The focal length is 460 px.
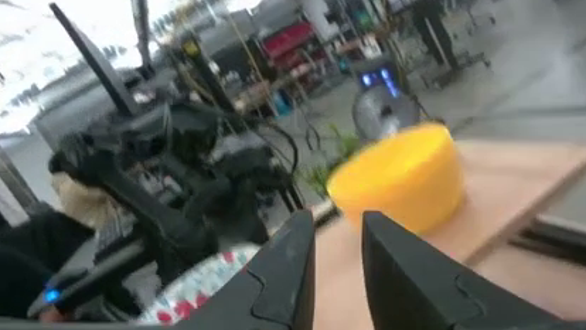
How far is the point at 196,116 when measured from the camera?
619 millimetres

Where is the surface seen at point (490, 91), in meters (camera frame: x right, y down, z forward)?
(1.730, -0.646, 3.986)

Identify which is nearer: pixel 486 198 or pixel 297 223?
pixel 297 223

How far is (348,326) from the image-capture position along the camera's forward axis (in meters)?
0.330

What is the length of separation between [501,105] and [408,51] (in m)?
1.499

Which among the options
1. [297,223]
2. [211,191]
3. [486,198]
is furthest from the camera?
[211,191]

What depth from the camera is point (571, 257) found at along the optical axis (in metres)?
0.492

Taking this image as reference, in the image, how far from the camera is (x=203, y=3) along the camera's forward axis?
421.2 cm

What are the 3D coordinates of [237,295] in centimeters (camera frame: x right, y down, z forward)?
(-0.8, 1.9, 6.7)

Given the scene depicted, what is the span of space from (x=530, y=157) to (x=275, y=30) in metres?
4.238

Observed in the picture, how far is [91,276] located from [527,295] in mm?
1097

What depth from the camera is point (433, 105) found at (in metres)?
4.492

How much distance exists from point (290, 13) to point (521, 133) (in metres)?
2.475

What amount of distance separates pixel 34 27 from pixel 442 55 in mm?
3933

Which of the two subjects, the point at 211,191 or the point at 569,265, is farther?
the point at 211,191

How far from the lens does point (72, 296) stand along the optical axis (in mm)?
1214

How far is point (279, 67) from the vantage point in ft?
14.733

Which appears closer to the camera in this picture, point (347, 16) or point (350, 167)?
point (350, 167)

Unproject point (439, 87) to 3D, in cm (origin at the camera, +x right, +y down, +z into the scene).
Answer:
(156.4, -83.3, 486.6)

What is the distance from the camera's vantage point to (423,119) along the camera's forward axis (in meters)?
4.030

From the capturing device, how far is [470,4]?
4867 mm

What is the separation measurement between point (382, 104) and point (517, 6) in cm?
252.2

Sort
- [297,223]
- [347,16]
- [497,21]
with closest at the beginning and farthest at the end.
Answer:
[297,223], [347,16], [497,21]
